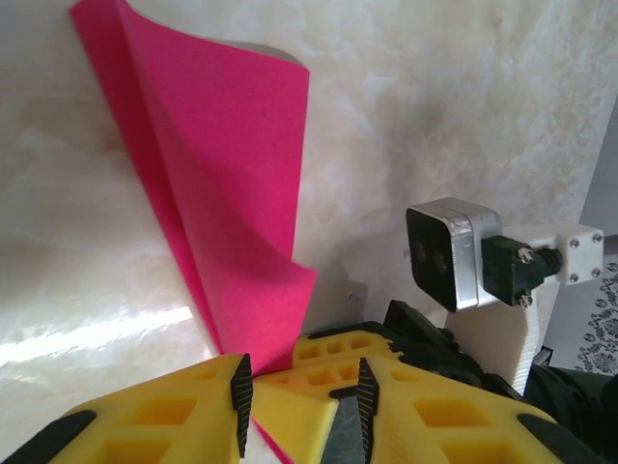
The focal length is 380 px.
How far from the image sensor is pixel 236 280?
0.138 metres

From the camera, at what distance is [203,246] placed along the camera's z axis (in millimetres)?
131

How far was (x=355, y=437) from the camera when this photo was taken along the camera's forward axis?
0.144 m

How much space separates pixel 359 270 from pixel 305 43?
11.4 centimetres

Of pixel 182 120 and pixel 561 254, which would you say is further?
pixel 561 254

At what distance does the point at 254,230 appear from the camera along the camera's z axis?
140 mm

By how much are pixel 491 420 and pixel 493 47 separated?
25.1 cm

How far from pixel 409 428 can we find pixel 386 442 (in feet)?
0.045

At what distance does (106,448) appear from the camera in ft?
0.190

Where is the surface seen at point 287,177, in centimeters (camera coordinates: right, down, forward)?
(-0.6, -2.3, 14.9)

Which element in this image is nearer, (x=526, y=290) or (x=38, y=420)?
(x=38, y=420)

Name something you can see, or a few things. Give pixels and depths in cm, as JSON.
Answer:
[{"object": "yellow block", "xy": [289, 410], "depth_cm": 14.7}]

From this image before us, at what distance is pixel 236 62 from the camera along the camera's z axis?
121 millimetres

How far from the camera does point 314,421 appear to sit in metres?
0.140

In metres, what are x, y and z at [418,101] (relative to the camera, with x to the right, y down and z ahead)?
(0.062, -0.071, 0.202)

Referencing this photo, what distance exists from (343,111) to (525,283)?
100 mm

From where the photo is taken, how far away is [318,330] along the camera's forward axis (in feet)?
0.638

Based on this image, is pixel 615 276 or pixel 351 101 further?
pixel 615 276
